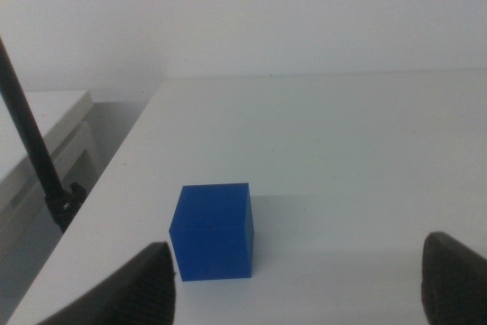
| lateral correction for the blue cube near (211, 231) (cm) | left: 5.4 |
| the dark rod near (16, 102) horizontal side vs hand | left |
| TCP approach offset of the blue cube near (211, 231) (cm) | 13.4 |
